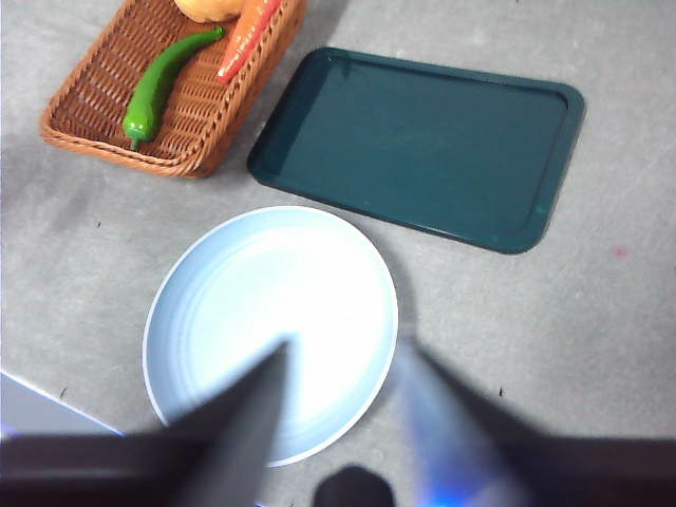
range the blue plate at x=255, y=286 to the dark green tray at x=423, y=143 = 18.9 cm
the dark green tray tip-to-tip length = 27.1 cm
